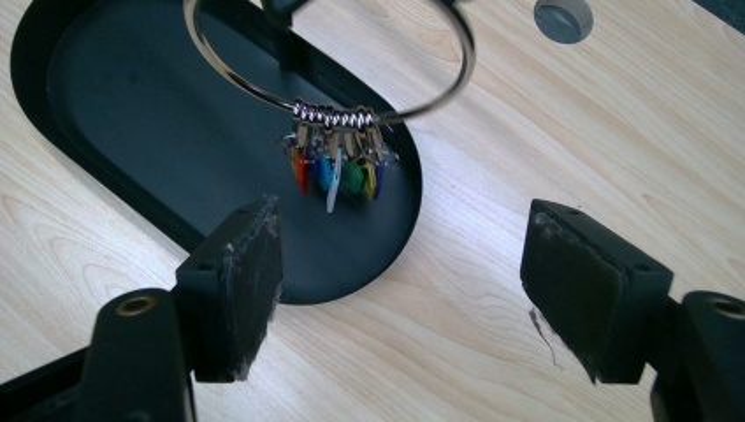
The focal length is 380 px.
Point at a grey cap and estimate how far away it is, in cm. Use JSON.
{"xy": [561, 18], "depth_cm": 31.0}
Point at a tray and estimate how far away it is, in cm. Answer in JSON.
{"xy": [132, 104], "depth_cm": 27.4}
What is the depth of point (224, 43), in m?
0.28
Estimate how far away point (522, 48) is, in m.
0.30
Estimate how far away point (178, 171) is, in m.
0.27
